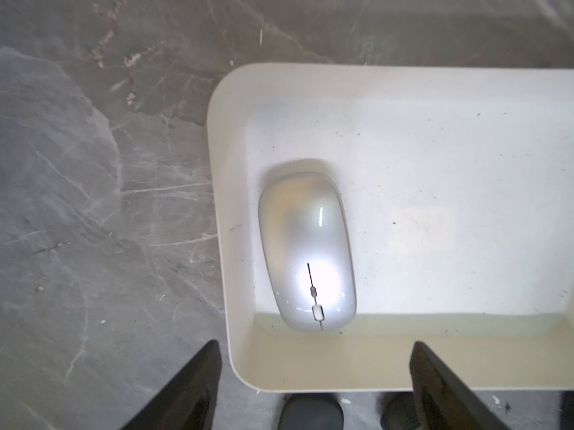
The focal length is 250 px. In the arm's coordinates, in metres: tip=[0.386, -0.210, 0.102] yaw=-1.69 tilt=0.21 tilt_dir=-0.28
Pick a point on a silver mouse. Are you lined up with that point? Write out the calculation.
Silver mouse: at (303, 224)
Going straight down, the gripper lands at: (306, 270)
Gap right in the image ≈ -0.002 m
Gap up in the image ≈ 0.029 m
Image right, in the arm's axes = (cos(yaw), sin(yaw)) = (cos(-1.69), sin(-1.69)) = (-0.119, -0.993)
Image up, in the arm's axes = (-sin(yaw), cos(yaw)) = (0.993, -0.119)
Move = gap right × image right + gap up × image up = -0.002 × (-0.119, -0.993) + 0.029 × (0.993, -0.119) = (0.029, -0.001) m
Target = tip + move = (0.386, -0.210) + (0.029, -0.001) = (0.415, -0.211) m
Distance to move = √(0.029² + (-0.001)²) = 0.029 m
Lined up (within 0.02 m)? 0.029 ≥ 0.02, so no
